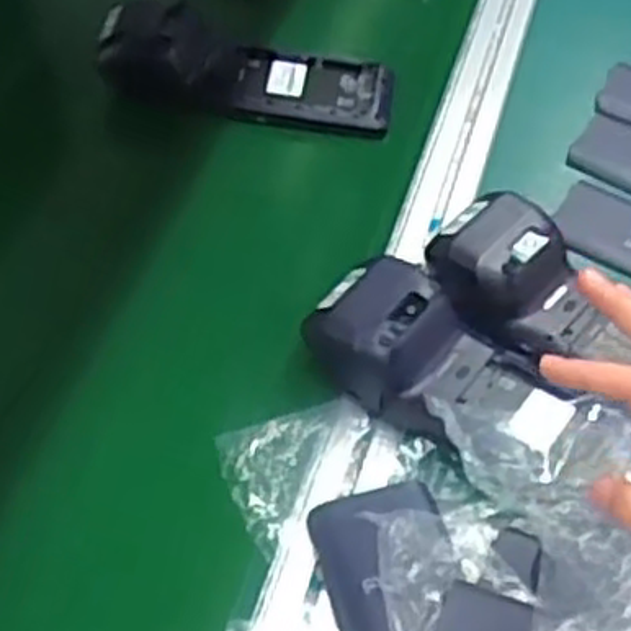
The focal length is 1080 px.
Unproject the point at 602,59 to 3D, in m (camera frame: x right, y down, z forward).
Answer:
(0.231, -0.205, 0.880)

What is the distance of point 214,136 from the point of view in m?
0.84

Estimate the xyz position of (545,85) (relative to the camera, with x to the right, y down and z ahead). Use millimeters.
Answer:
(176, -176, 838)

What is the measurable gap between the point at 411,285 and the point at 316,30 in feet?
1.38

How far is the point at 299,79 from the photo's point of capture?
0.84 metres

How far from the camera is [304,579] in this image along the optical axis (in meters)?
0.57

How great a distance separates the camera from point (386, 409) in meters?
0.63

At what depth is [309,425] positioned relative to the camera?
0.62m

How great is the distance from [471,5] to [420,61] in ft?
0.25

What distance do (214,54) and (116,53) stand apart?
85 millimetres

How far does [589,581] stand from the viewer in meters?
0.53

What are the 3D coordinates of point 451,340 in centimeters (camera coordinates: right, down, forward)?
(8.1, 1.5, 64.1)

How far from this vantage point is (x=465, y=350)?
639 millimetres

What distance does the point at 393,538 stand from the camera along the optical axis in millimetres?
530

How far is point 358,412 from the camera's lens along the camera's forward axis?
0.64m
